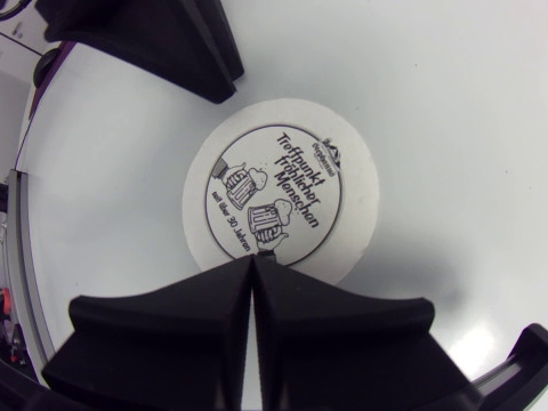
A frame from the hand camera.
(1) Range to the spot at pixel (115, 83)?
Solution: It's about 203 mm away.
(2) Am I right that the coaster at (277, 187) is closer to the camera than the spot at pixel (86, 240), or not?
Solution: yes
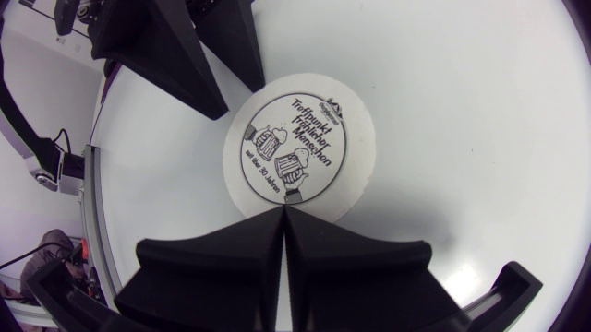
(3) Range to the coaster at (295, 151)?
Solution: It's about 121 mm away.
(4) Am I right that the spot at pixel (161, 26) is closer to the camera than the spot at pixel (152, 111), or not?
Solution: yes
